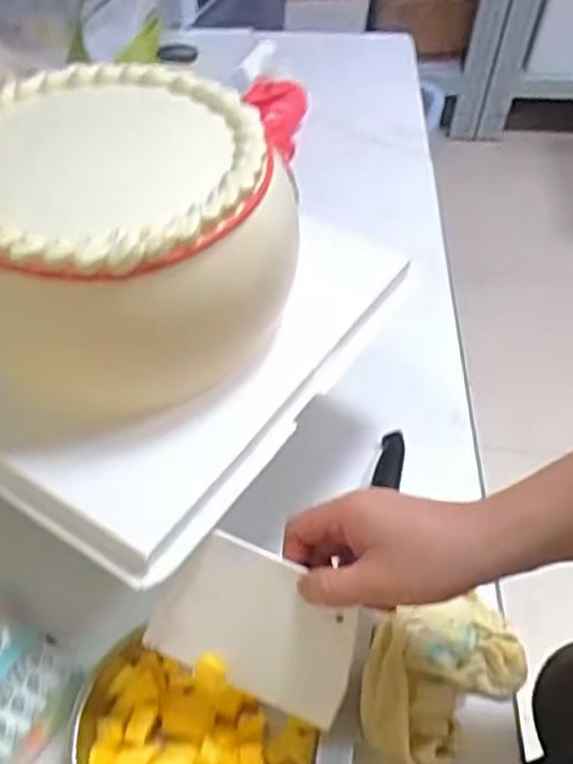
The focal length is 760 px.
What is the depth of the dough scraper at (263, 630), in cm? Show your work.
Edge pixels: (156, 605), (345, 695)
True size: about 13.7 cm
Apparent size = sqrt((345 - 156)^2 + (695 - 605)^2) = 209 px
Distance = focal length * true size / apparent size = 760 * 13.7 / 209 = 49.8 cm
